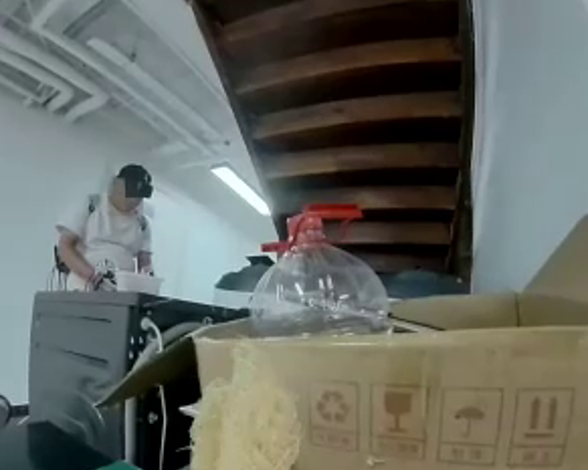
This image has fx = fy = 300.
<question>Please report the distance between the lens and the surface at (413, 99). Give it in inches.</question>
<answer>62.8</answer>
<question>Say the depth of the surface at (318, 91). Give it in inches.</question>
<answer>67.3</answer>
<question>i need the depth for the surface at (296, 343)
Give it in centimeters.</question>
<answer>27.5</answer>
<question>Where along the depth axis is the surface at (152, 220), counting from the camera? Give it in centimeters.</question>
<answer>281.2</answer>
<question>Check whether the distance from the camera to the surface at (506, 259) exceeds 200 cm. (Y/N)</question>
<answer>N.</answer>
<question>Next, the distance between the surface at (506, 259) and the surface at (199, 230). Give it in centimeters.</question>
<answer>294.4</answer>
